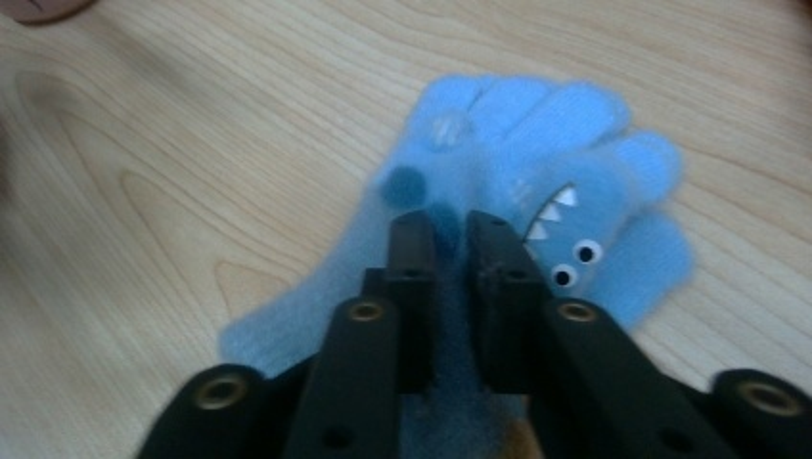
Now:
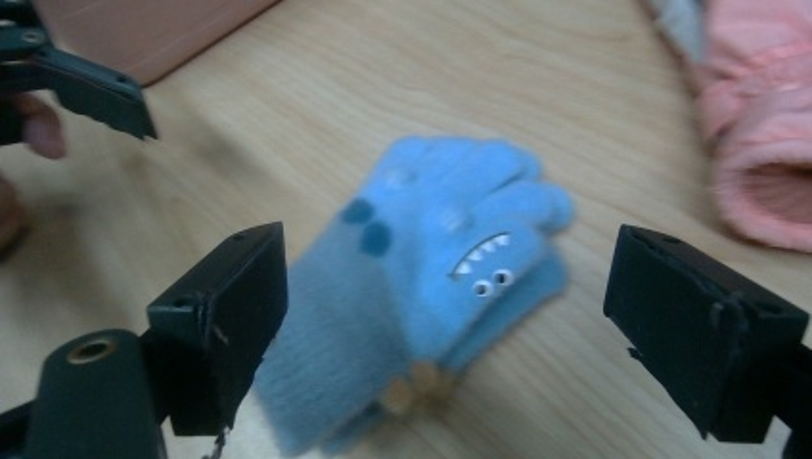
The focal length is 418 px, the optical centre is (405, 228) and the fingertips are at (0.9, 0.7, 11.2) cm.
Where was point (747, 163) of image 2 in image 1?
out of view
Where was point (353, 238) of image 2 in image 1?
[397, 218]
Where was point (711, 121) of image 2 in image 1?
out of view
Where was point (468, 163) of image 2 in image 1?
[544, 112]
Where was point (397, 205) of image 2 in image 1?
[455, 168]
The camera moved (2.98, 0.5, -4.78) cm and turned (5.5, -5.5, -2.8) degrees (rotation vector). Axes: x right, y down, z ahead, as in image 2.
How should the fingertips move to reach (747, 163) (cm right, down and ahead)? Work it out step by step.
In image 1: out of view, so can't triangulate
Depth by eye ≈ 12.5 cm
Right of the camera ≈ 10.4 cm
Down from the camera ≈ -2.0 cm
From the fingertips = (right, down, depth) - fingertips = (10.4, -2.0, 12.5) - (0.9, 0.7, 11.2) = (9.5, -2.7, 1.3) cm
Between the fingers? no
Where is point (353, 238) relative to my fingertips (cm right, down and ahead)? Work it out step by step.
In image 1: (397, 218)
Lens distortion: small
Corrected for the turn = (397, 218) rotated by (-5.5, 5.5, 2.8) degrees = (437, 259)
Parallax in x = 437 - 353 = 84 px
Pixels from centre = 437 - 405 = 32 px
Depth = (focal length * move right - pixels from centre * move ahead) / parallax = (418 * 2.98 - 32 * (-4.78)) / 84 = (1245.64 - (-152.96)) / 84 = 1398.6 / 84 = 16.6 cm
Right of the camera = (x - centre x) * depth / focal length = (353 - 405) * 16.6 / 418 = -2.1 cm
Down from the camera = (y - centre y) * depth / focal length = (238 - 228) * 16.6 / 418 = 0.4 cm
From the fingertips = (right, down, depth) - fingertips = (-2.1, 0.4, 16.6) - (0.9, 0.7, 11.2) = (-3.0, -0.3, 5.4) cm
Between the fingers? no
